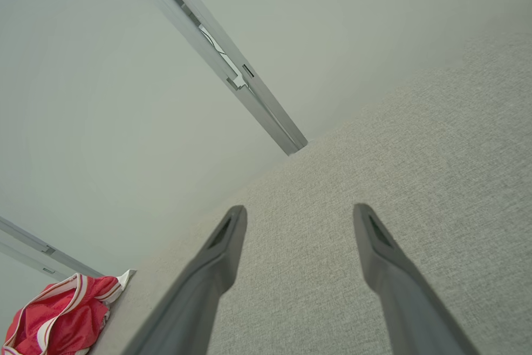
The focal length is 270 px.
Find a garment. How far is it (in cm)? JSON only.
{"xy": [58, 323], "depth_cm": 40.7}
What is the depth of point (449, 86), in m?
0.30
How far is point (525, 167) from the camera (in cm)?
18.4
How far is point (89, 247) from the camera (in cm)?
100.1
